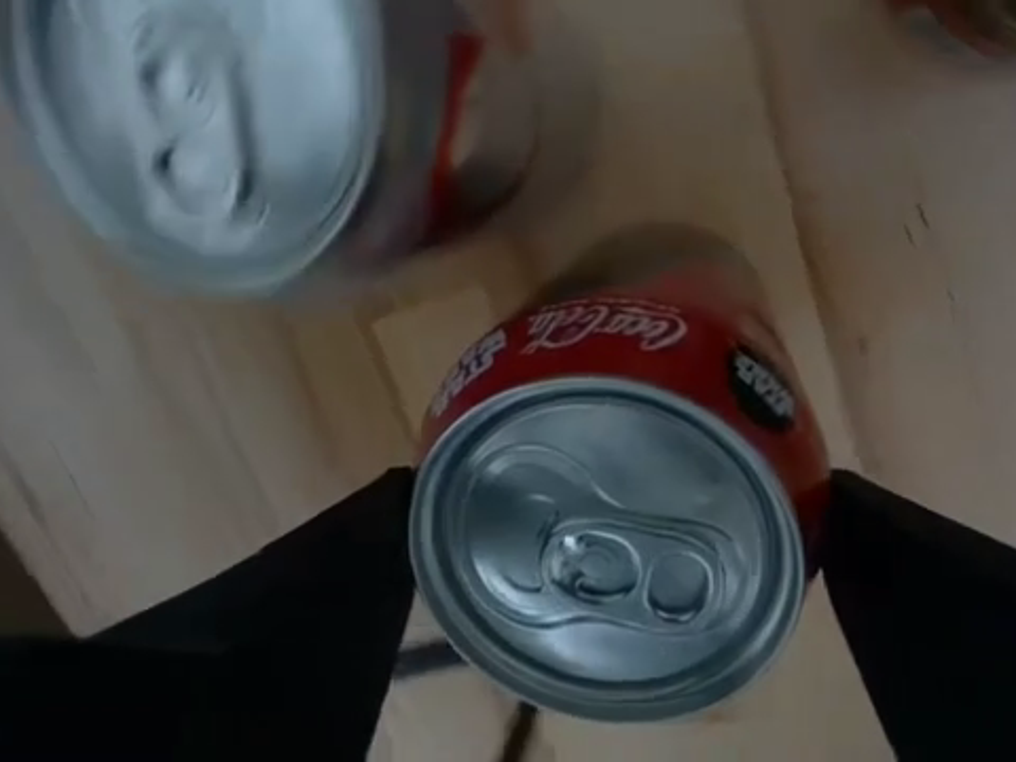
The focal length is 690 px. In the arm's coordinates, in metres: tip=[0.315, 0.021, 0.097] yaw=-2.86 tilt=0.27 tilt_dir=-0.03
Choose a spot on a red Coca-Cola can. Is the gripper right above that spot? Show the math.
Red Coca-Cola can: at (608, 530)
Where the gripper would land: (622, 506)
Offset right in the image ~ 0.001 m
Offset up in the image ~ 0.005 m, after correcting for the viewing angle (in raw pixels, the point is below the landing spot)
Image right, in the arm's axes = (cos(yaw), sin(yaw)) = (cos(-2.86), sin(-2.86)) = (-0.961, -0.278)
Image up, in the arm's axes = (-sin(yaw), cos(yaw)) = (0.278, -0.961)
Move = offset right * image right + offset up * image up = 0.001 * (-0.961, -0.278) + 0.005 * (0.278, -0.961) = (0.000, -0.005) m
New position = tip + move = (0.315, 0.021) + (0.000, -0.005) = (0.315, 0.016) m
Length of the move = sqrt(0.000**2 + (-0.005)**2) = 0.005 m
Lined up (within 0.02 m)? 0.005 < 0.02, so yes
